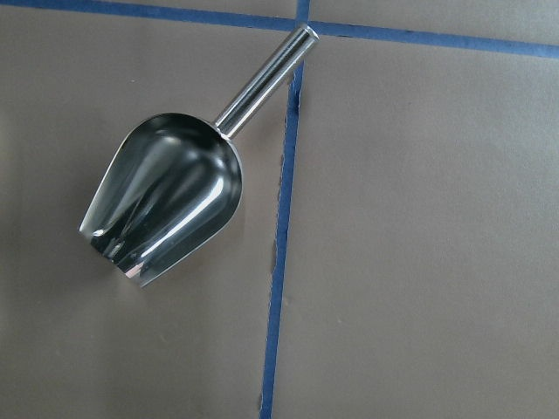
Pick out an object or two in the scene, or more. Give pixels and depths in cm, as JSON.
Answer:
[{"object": "metal scoop", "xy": [166, 202], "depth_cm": 31.0}]

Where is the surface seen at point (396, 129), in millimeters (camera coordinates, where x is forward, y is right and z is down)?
(336, 96, -65)

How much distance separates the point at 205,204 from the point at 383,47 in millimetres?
193

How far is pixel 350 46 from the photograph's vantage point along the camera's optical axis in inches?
13.00

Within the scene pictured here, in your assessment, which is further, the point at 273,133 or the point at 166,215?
the point at 273,133

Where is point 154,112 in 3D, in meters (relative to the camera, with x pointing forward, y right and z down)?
(0.333, -0.104, -0.079)

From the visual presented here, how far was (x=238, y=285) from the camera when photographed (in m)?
0.344

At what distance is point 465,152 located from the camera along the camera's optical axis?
0.339 m

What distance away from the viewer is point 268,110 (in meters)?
0.333

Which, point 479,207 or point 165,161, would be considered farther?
point 479,207

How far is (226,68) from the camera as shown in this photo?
0.330 metres

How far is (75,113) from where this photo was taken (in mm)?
331

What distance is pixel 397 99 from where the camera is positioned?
1.097ft

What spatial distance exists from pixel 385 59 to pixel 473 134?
0.318 feet

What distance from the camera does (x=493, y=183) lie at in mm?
342

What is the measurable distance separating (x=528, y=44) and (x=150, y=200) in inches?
13.08

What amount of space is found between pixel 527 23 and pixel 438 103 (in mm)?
98
